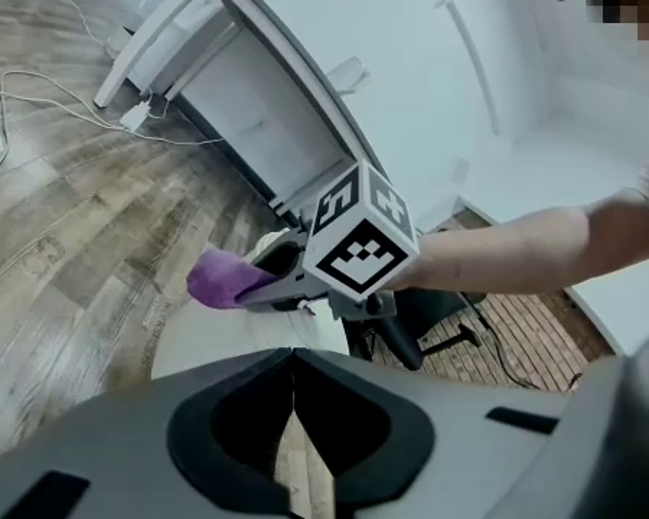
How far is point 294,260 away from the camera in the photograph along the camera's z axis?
22.3 cm

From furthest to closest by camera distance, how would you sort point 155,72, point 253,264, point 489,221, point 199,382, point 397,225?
point 489,221, point 155,72, point 253,264, point 397,225, point 199,382

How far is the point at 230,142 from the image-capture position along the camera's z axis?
1337mm

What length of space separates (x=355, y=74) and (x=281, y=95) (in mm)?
613

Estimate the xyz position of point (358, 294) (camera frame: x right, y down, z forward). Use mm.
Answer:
(28, 29, 181)

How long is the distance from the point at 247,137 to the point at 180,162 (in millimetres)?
635

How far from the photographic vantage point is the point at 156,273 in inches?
20.28

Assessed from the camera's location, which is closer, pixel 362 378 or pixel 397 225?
pixel 362 378

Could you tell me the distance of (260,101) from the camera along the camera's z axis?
1213 mm

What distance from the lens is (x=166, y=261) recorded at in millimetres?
568

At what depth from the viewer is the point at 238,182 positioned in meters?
1.386

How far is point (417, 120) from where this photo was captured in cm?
145.7

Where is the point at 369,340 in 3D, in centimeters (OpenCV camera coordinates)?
(33.9, 59.5, 157.0)

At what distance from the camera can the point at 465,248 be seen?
0.638 ft

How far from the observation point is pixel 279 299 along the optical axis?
206mm

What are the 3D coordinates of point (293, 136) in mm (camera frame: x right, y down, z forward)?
(-202, -880, 1406)

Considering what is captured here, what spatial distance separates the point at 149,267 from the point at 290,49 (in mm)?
860

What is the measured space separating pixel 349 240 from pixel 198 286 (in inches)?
7.02

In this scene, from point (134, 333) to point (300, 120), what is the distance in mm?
1525

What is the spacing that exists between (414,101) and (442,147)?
1.509 feet

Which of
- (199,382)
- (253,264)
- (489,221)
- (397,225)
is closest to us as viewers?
(199,382)

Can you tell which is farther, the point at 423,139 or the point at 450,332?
the point at 423,139

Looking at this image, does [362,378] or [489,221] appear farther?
[489,221]
